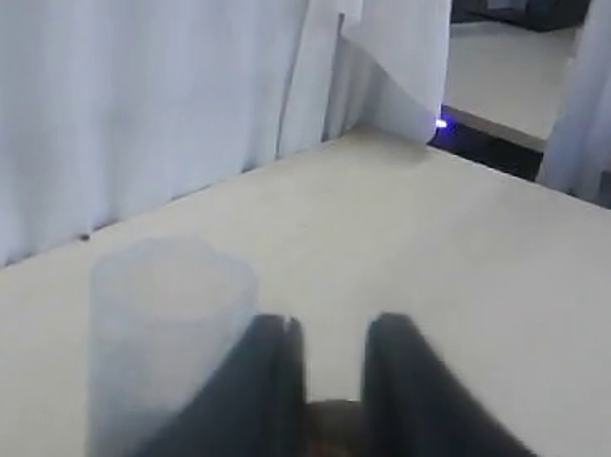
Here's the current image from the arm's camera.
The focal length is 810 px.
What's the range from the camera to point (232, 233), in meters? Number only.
0.84

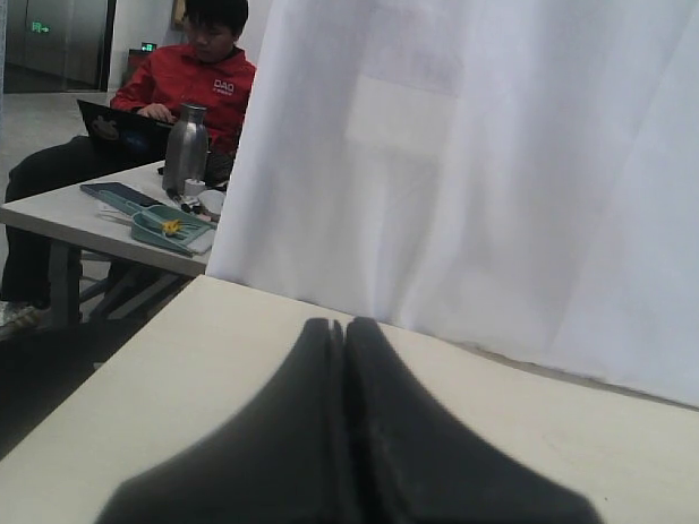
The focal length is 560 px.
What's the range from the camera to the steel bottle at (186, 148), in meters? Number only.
0.98

